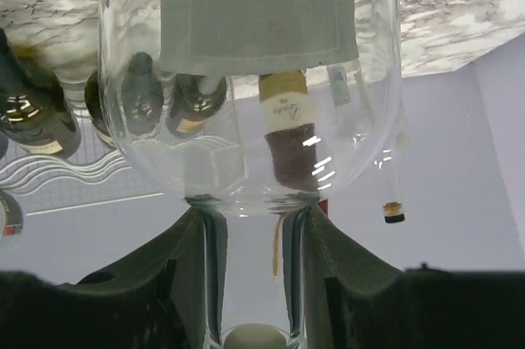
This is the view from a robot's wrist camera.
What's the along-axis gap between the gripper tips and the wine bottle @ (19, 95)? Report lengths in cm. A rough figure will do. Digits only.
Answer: 17
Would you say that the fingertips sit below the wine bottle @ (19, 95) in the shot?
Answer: yes
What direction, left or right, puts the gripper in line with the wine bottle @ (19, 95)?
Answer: left
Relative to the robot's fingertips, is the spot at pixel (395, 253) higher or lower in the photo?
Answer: lower
